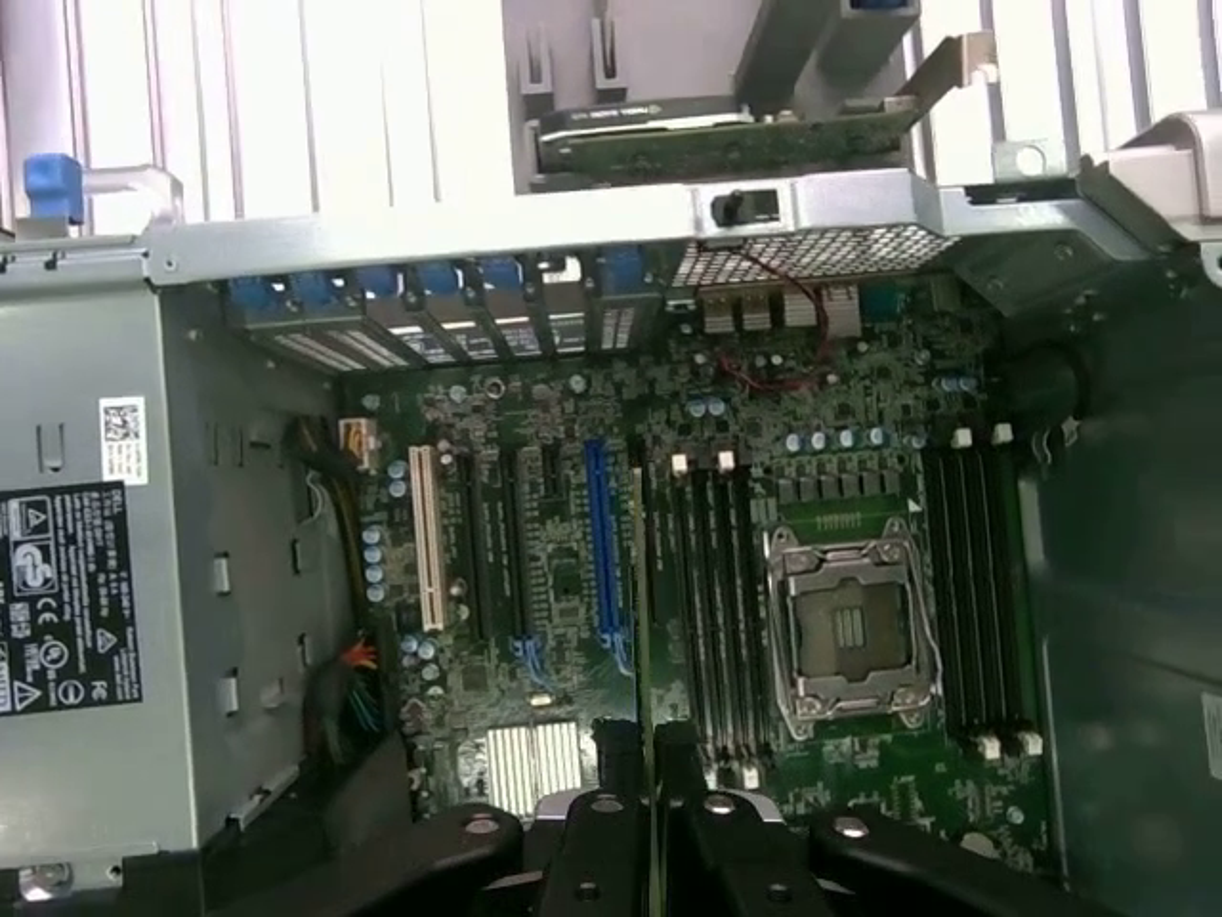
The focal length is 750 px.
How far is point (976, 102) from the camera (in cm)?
39.5
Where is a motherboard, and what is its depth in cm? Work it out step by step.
Position in the image: (739, 526)
Edge pixels: (380, 633), (1020, 566)
Apparent span = √((1020 - 380)² + (633 - 566)²) = 643 px
True span ≈ 31.0 cm
Distance from the camera = focal length × true span / apparent span = 750 × 31.0 / 643 = 36.2 cm
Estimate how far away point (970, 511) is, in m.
0.366
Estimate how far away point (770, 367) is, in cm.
36.8
